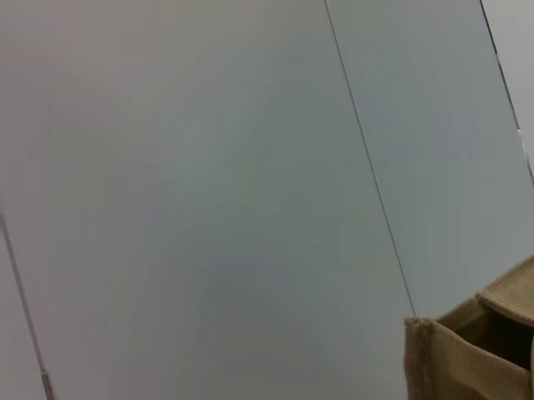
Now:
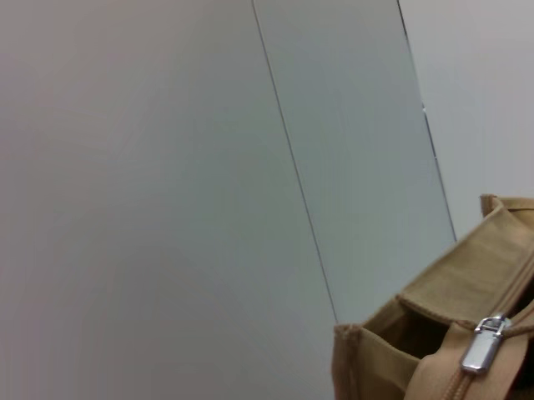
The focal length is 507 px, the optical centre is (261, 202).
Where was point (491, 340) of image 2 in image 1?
out of view
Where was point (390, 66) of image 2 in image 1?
[479, 80]
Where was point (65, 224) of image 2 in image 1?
[156, 230]
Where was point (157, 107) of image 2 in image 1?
[240, 124]
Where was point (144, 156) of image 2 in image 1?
[228, 169]
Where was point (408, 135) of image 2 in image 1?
[501, 151]
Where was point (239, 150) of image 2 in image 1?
[319, 164]
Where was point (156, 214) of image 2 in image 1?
[238, 224]
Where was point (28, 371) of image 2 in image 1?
[120, 365]
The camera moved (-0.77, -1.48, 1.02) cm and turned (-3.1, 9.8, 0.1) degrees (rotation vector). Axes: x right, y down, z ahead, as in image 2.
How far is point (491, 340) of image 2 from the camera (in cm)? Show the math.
Same point in image 1: out of view, so can't triangulate
Estimated depth ~ 20.7 cm
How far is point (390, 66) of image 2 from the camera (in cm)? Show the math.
Same point in image 1: (479, 80)
Lens distortion: small
Without the rotation = (479, 80) rotated by (3.1, -9.8, -0.1) degrees = (384, 58)
Parallax in y = 58 - 66 = -8 px, too small to triangulate
Estimated depth ~ 82.9 cm
